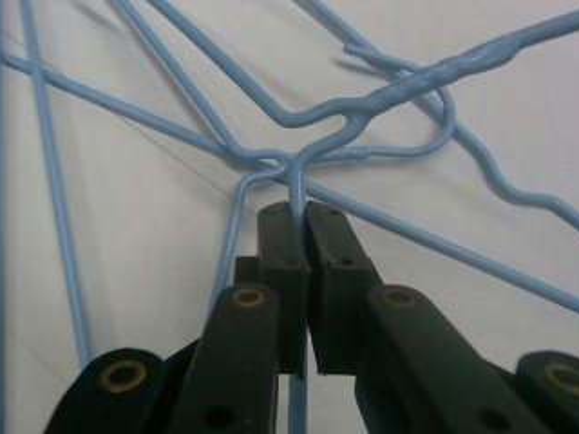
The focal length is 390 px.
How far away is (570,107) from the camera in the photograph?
0.20 meters

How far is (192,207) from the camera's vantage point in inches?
6.34

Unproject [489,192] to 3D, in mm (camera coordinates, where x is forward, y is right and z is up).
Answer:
(177, 87, 11)

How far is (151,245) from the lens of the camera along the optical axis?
0.506 ft

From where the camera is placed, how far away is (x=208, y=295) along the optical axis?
0.15 meters

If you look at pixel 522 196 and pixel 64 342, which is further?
pixel 522 196

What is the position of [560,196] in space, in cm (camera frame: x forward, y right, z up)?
(18.0, 11.8, 0.9)

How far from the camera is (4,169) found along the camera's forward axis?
15.7 centimetres

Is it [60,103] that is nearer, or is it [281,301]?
[281,301]

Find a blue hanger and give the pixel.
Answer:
[384,96]

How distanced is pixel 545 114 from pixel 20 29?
9.96 inches

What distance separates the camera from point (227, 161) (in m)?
0.17

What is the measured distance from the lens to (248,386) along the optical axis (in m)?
0.05

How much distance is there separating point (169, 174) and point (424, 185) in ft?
0.36

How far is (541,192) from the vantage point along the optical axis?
18.0cm

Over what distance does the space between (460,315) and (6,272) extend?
178 millimetres

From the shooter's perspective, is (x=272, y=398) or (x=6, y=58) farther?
(x=6, y=58)

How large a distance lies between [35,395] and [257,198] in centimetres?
11.0
